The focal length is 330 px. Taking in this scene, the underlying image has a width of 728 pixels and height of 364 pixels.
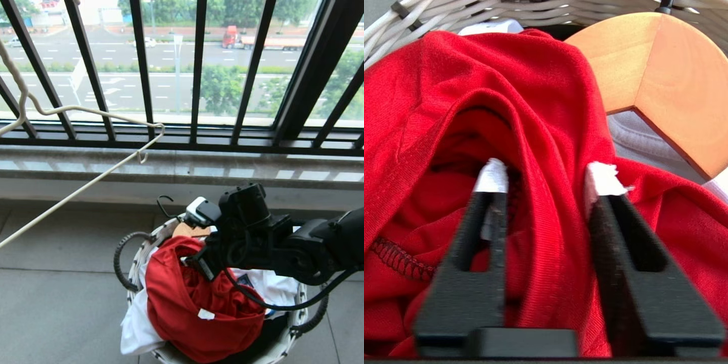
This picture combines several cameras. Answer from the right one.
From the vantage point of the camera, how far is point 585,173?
0.386ft

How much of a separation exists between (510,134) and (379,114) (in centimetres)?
5.7

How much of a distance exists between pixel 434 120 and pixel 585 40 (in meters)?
0.081

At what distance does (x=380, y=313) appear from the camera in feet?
0.364

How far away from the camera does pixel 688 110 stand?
151 mm

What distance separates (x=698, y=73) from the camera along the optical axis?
0.151 metres

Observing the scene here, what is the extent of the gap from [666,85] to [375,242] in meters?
0.136

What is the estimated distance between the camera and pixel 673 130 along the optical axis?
0.498 feet

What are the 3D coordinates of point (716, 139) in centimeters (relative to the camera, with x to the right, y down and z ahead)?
(7.4, -1.8, 15.0)

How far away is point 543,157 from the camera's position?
109 millimetres

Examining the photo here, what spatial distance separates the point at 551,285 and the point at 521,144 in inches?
1.68

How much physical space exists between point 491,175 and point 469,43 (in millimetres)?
68

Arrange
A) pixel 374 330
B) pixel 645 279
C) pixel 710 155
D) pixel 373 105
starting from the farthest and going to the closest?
pixel 710 155, pixel 373 105, pixel 374 330, pixel 645 279

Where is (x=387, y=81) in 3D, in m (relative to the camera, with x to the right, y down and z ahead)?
(-0.067, -0.042, 0.134)

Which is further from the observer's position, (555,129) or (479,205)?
(555,129)

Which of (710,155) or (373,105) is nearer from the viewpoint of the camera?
(373,105)

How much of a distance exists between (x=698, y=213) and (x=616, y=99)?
0.207 ft

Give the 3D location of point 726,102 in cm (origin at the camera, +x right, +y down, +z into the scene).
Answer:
(7.8, -3.5, 15.0)

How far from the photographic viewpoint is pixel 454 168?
0.412ft

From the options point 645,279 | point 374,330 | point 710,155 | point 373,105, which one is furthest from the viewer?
point 710,155

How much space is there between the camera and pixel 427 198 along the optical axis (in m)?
0.121

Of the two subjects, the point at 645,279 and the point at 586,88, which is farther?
the point at 586,88

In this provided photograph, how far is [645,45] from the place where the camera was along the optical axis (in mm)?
153
